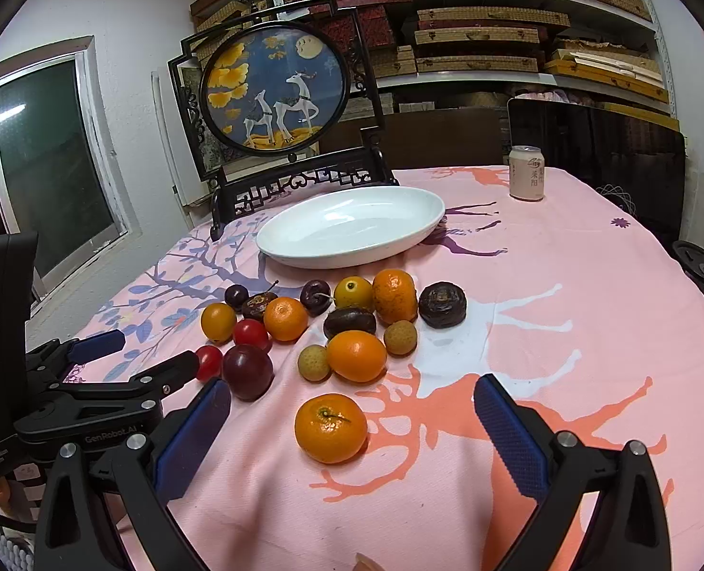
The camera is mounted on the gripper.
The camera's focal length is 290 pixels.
<question>I want to know how far the surface at column 165, row 379 is from the camera. Answer in inches.</question>
<answer>5.0in.</answer>
<question>I'd like to know the distance between the surface at column 152, row 88 and the surface at column 455, row 500. Answer in inches.</question>
<answer>70.4in.</answer>
<question>What's the distance from my viewpoint to the surface at column 474, row 66, in inches?</question>
<answer>34.7in.</answer>
<question>Between the surface at column 474, row 66 and the surface at column 165, row 379, what's the distance, in inches?</question>
<answer>53.4in.</answer>
<question>Is the surface at column 152, row 88 farther from the camera than the surface at column 455, row 500?</question>
<answer>Yes.</answer>
<question>What distance separates the surface at column 301, row 71 from the camera, in inches?</question>
<answer>18.5in.</answer>
<question>What's the z-distance of the surface at column 255, row 101 from the camera, in inches?</question>
<answer>19.1in.</answer>
